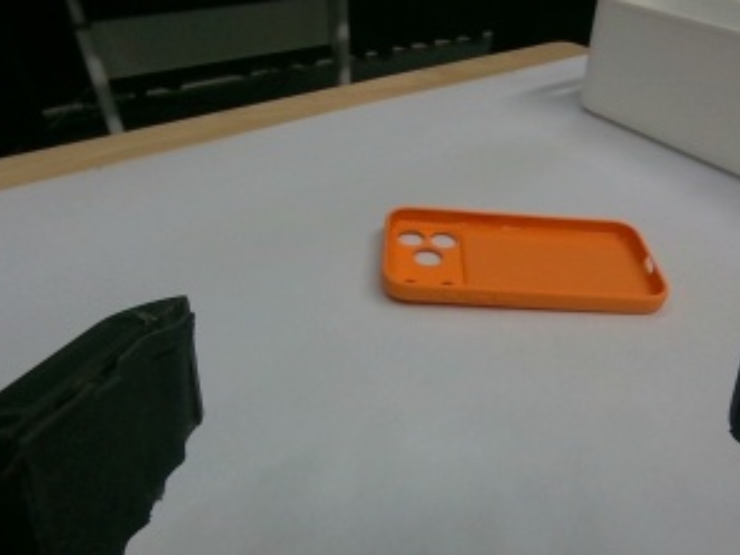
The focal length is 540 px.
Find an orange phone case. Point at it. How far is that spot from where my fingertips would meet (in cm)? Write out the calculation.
Where the fingertips would meet: pixel (464, 332), depth ~ 11.2 cm
Orange phone case: pixel (486, 258), depth ~ 31.0 cm
Ahead = object depth - fingertip depth = 31.0 - 11.2 = 19.8 cm
Right of the fingertips ~ 3.1 cm
Down from the fingertips ~ -3.0 cm
Straight-line distance = sqrt(ahead**2 + right**2 + down**2) = sqrt(19.8**2 + 3.1**2 + (-3.0)**2) = 20.3 cm
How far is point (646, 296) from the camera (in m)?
0.279
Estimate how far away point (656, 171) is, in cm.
40.6
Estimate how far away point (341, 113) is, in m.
0.458
